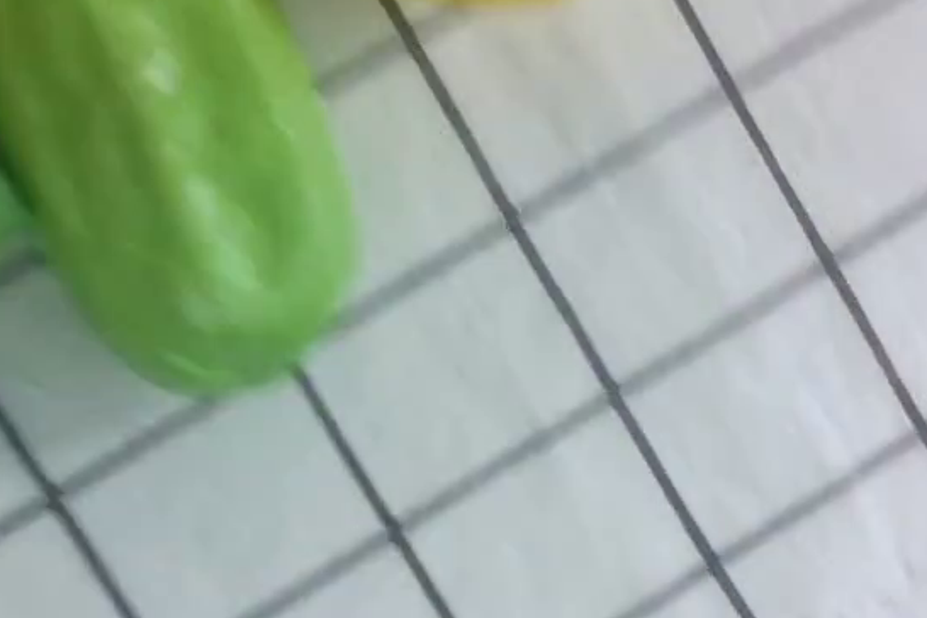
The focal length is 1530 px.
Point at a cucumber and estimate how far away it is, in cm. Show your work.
Location: (128, 46)
Edges: (9, 157), (290, 38)
Size in pixels = sqrt((290 - 9)^2 + (157 - 38)^2) = 305 px
Real size ≈ 4.7 cm
Depth = focal length * real size / size in pixels = 1530 * 4.7 / 305 = 23.6 cm
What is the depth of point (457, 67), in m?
0.284
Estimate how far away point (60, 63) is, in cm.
22.8
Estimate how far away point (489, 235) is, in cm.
28.5
